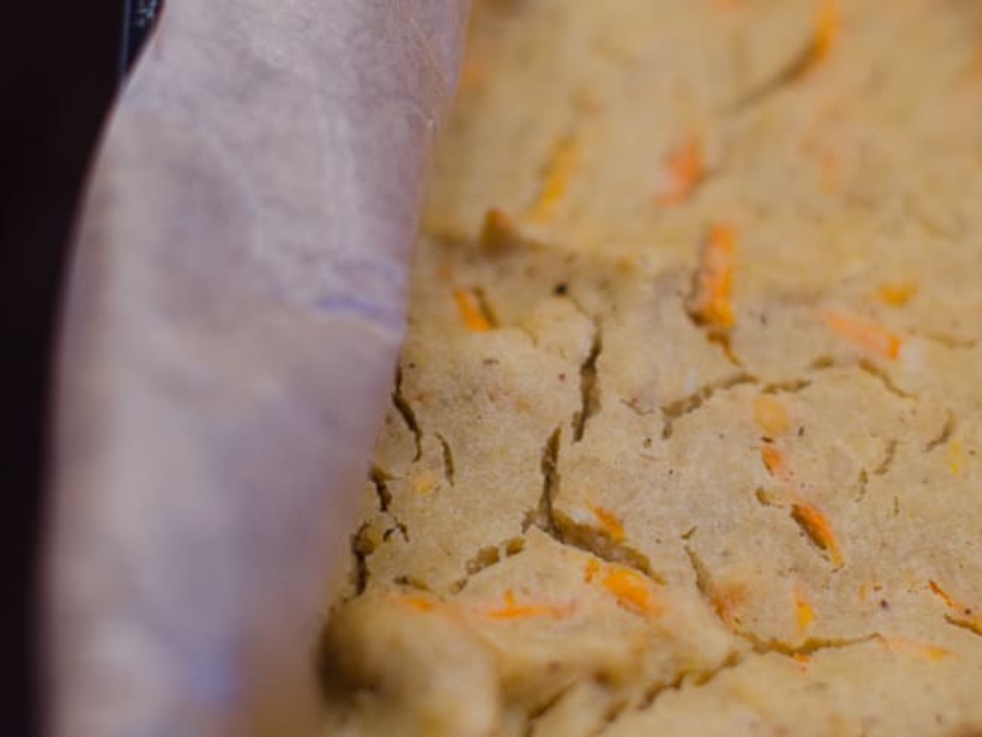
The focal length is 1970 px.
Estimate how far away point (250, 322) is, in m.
0.19
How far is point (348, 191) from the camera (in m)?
0.21
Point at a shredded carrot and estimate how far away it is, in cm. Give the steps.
Position in the image: (715, 281)
Endpoints: (710, 331), (721, 224)
Apparent size = √((721 − 710)² + (331 − 224)²) = 108 px
True size ≈ 1.3 cm
Depth = focal length × true size / apparent size = 1970 × 1.3 / 108 = 23.7 cm
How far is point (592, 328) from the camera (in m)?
0.23
